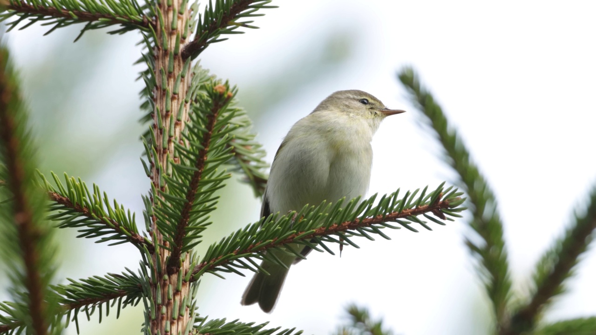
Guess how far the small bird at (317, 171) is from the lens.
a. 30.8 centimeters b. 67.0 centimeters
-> a. 30.8 centimeters
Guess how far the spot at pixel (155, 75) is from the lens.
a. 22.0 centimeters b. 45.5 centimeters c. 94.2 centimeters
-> a. 22.0 centimeters
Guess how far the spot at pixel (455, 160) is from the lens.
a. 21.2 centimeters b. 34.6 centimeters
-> a. 21.2 centimeters
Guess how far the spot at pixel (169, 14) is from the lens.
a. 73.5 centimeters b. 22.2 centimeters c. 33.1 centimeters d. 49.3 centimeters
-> b. 22.2 centimeters
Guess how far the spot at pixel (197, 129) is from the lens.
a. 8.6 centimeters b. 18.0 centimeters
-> b. 18.0 centimeters
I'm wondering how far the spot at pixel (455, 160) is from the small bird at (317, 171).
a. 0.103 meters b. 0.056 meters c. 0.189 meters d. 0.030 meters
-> a. 0.103 meters
